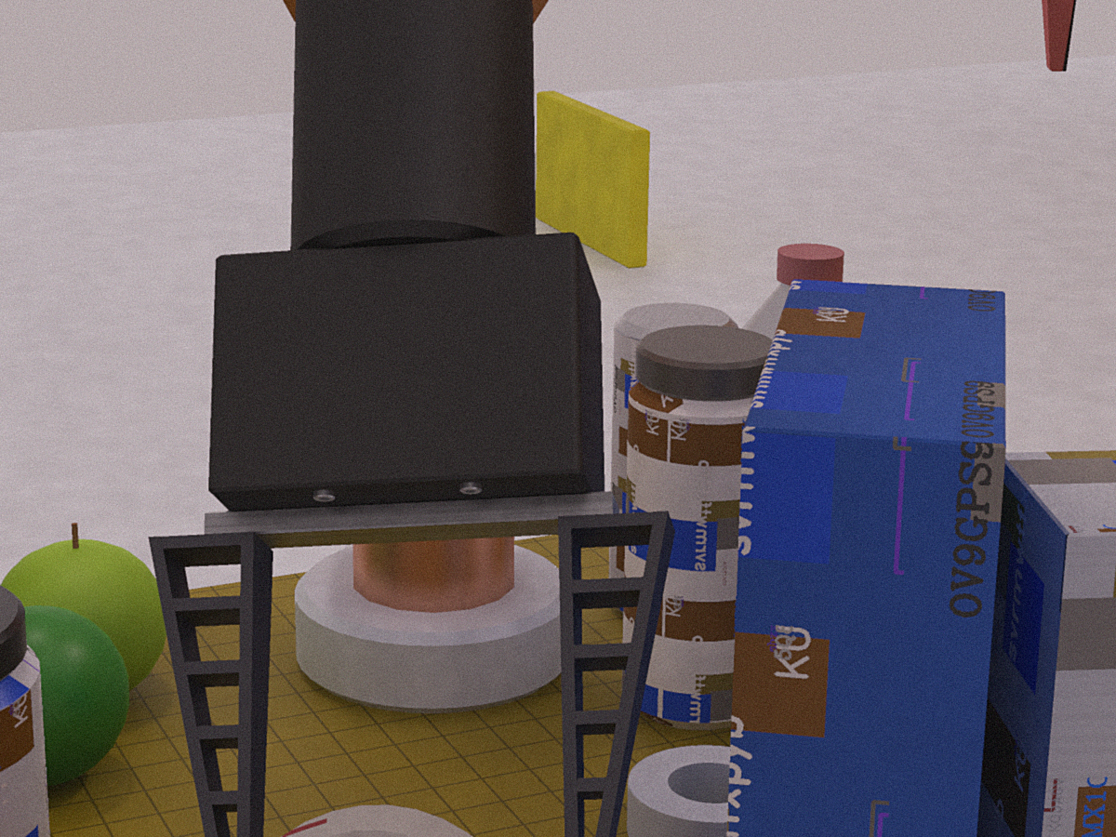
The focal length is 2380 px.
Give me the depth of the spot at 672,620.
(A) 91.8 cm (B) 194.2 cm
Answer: (A) 91.8 cm
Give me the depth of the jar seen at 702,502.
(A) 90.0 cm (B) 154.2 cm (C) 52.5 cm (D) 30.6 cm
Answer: (A) 90.0 cm
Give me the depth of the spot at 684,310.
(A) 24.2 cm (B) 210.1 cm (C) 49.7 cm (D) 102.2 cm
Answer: (D) 102.2 cm
